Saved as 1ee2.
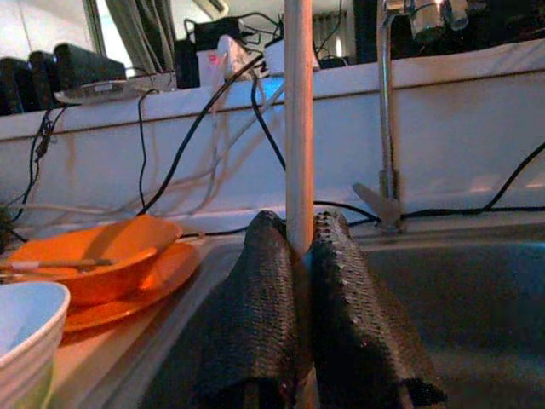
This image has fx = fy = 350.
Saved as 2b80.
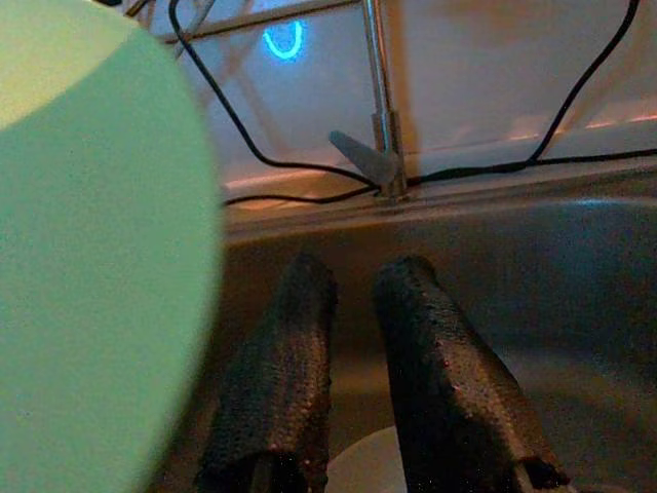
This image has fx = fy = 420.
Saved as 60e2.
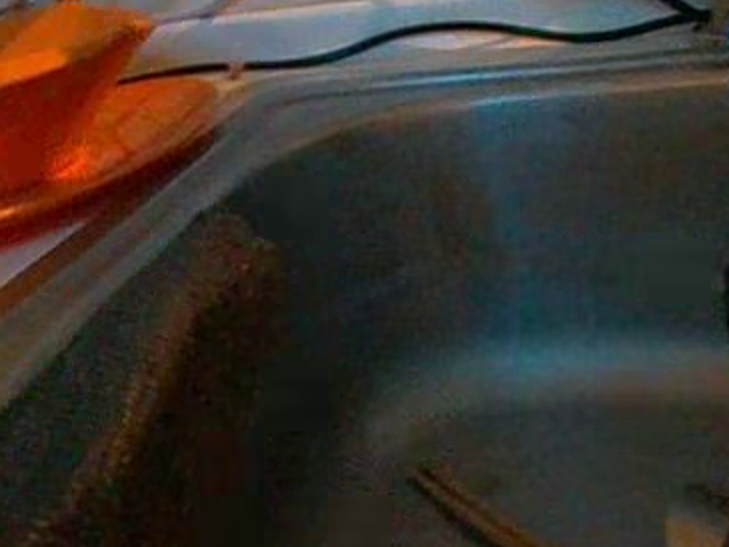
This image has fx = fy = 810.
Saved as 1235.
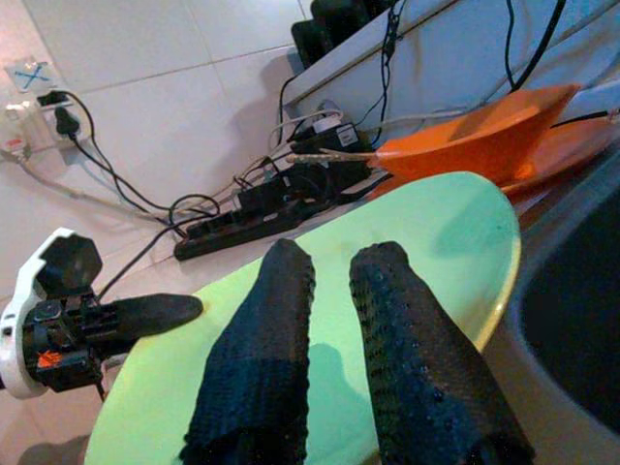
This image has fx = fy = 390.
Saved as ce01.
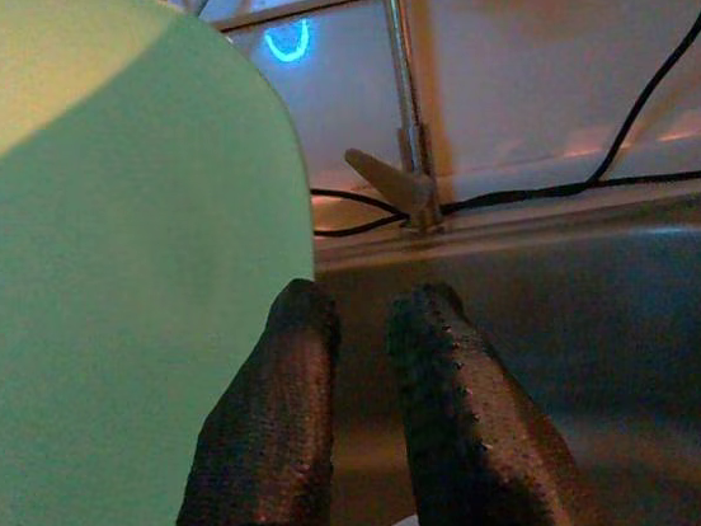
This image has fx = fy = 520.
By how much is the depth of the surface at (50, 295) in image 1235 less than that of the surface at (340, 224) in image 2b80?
12.2 cm
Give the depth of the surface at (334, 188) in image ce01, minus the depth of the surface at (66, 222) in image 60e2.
14.8 cm
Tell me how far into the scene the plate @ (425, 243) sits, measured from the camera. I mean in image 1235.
20.2 cm
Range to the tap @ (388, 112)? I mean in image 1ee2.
46.1 cm
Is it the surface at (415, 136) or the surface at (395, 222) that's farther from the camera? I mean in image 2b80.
The surface at (415, 136)
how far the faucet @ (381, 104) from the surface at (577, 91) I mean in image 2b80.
19.0 cm
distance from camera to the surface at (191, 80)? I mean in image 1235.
83.7 cm
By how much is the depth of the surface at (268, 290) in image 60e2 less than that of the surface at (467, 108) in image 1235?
45.2 cm
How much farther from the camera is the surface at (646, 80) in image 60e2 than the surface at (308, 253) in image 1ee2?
30.6 cm
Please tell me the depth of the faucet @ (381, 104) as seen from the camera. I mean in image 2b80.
39.5 cm
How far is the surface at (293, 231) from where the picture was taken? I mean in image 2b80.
40.8 cm
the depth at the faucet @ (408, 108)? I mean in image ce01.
40.7 cm
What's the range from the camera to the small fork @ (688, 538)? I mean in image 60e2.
35.2 cm
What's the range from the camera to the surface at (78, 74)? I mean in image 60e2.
32.2 cm
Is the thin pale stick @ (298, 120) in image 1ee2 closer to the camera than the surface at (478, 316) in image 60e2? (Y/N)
Y
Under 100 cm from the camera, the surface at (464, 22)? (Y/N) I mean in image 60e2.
Y
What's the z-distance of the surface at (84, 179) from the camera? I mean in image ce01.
17.5 cm
